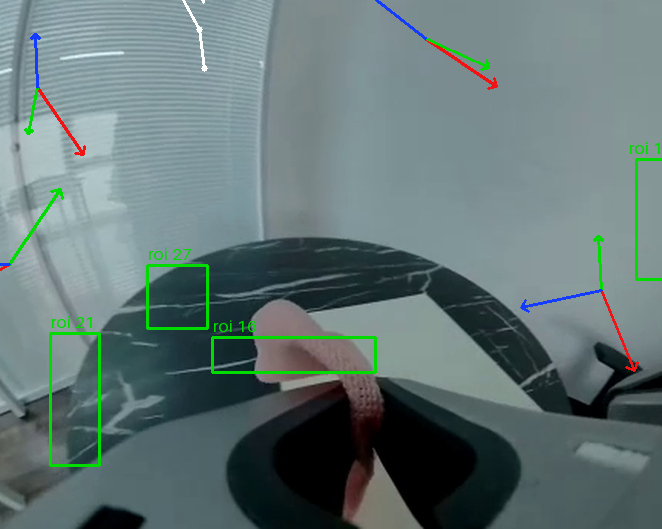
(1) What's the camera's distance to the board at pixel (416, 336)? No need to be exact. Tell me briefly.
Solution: 28 cm from the camera.
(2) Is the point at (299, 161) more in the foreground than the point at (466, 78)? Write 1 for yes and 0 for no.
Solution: 0
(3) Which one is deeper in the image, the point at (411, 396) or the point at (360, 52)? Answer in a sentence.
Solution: The point at (360, 52) is deeper.
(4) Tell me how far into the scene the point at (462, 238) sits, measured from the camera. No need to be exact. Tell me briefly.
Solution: Depth: 74 cm.
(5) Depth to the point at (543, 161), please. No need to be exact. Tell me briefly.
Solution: Roughly 48 cm.
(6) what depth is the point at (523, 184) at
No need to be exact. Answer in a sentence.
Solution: It's about 54 cm away.
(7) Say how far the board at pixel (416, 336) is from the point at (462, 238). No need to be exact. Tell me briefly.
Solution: Looks like 62 cm.
